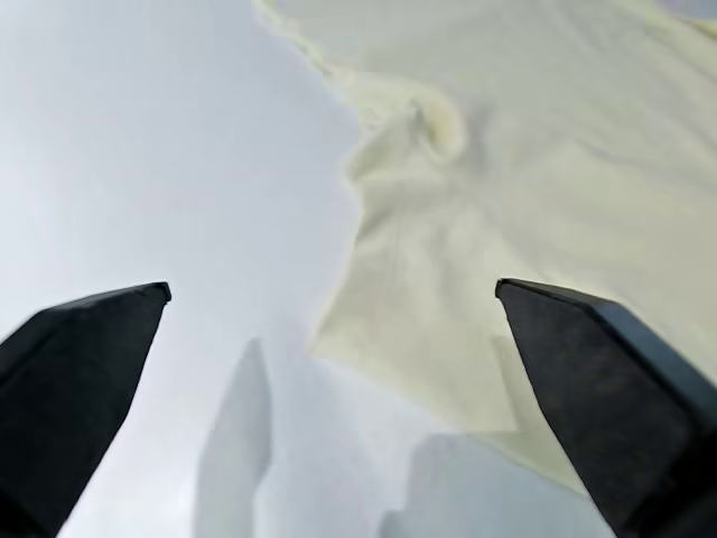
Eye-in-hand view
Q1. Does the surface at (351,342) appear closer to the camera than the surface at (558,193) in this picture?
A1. Yes

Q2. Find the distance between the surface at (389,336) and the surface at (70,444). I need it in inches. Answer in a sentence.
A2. The 3D distance between the surface at (389,336) and the surface at (70,444) comes to 4.1 in.

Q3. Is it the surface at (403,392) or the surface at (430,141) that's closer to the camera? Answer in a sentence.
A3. Between the surface at (403,392) and the surface at (430,141), the lens is nearest to the surface at (403,392).

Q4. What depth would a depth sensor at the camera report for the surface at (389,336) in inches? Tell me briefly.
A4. The depth of the surface at (389,336) is 5.6 in.

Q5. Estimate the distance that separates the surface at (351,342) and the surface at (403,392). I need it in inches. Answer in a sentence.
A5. The straight-line distance between the surface at (351,342) and the surface at (403,392) is 1.1 in.

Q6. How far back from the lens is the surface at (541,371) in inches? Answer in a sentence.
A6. From the lens, the surface at (541,371) is about 3.1 in away.

